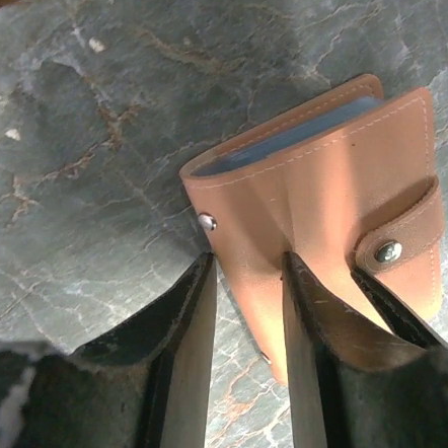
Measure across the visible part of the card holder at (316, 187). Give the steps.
Physical size ≈ 7.9 cm
Opposite edges: (224, 274), (435, 177)
Size in the image = sqrt((435 - 224)^2 + (274 - 177)^2) = 232 px
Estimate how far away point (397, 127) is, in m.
0.13
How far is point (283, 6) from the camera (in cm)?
12.3
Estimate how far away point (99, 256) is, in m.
0.14
